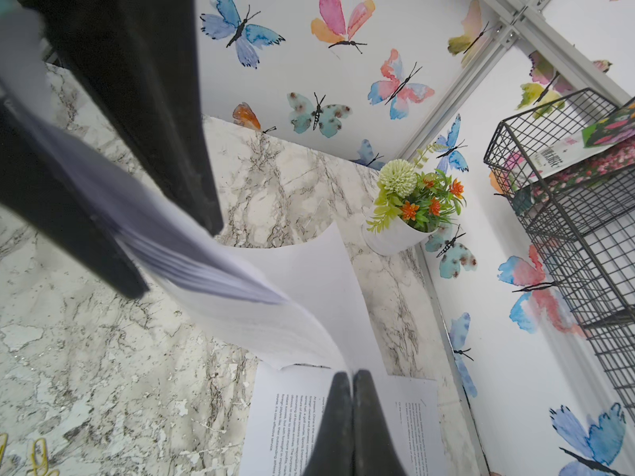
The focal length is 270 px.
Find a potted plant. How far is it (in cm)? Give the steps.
Location: (418, 200)
Endpoints: (383, 166), (428, 235)
Apparent size = √((428 - 383)² + (235 - 166)²) = 82 px
Actual size ≈ 13.8 cm
Depth = focal length × actual size / apparent size = 270 × 13.8 / 82 = 45.4 cm
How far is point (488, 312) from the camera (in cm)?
48.2
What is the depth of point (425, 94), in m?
0.619
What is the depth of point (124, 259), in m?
0.077
